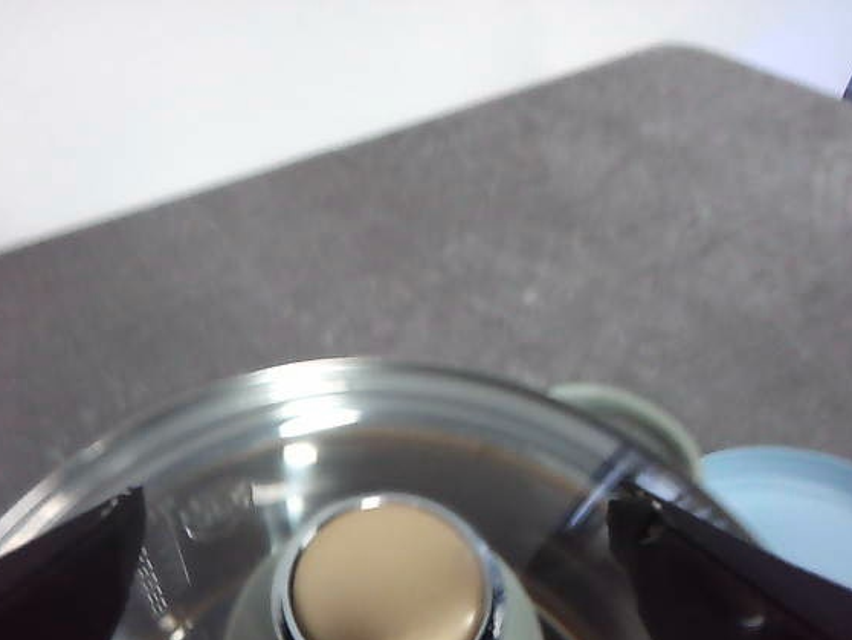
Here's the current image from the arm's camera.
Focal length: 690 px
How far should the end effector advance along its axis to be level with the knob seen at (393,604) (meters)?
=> 0.007 meters
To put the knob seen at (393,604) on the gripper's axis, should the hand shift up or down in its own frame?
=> down
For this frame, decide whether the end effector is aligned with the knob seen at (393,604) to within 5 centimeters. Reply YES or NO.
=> YES
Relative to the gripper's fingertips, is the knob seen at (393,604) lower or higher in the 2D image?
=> lower
